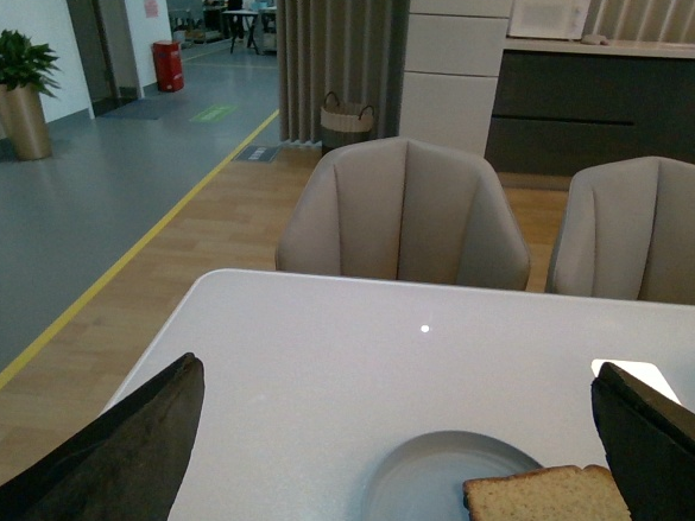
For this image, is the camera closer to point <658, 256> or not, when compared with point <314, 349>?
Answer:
no
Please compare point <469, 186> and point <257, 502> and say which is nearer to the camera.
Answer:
point <257, 502>
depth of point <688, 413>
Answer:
7.9cm
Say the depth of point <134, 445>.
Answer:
7.3cm
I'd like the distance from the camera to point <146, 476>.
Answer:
7.7cm
